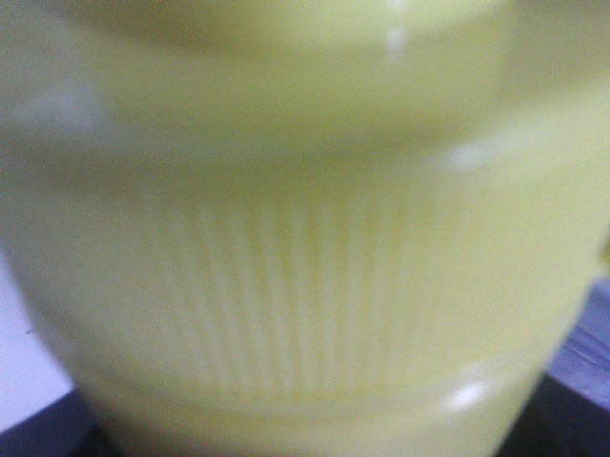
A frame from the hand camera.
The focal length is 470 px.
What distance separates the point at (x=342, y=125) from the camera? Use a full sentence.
The range from the camera to the point at (x=342, y=125) is 170 mm.
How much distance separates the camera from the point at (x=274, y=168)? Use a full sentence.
The z-distance from the camera to the point at (x=274, y=168) is 120 mm.
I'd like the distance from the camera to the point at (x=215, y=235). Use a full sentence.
In camera coordinates, the point at (x=215, y=235) has a depth of 96 mm.
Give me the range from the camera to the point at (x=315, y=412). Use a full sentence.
In this image, the depth of the point at (x=315, y=412) is roughly 68 mm.
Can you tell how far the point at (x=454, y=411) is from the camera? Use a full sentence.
As far as I can tell, the point at (x=454, y=411) is 72 mm from the camera.
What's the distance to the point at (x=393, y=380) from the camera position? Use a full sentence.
The camera depth at the point at (x=393, y=380) is 82 mm.
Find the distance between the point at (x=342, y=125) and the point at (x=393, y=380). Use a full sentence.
The distance from the point at (x=342, y=125) to the point at (x=393, y=380) is 108 mm.
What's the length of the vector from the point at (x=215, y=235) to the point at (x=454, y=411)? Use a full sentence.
Going straight from the point at (x=215, y=235) to the point at (x=454, y=411) covers 54 mm.
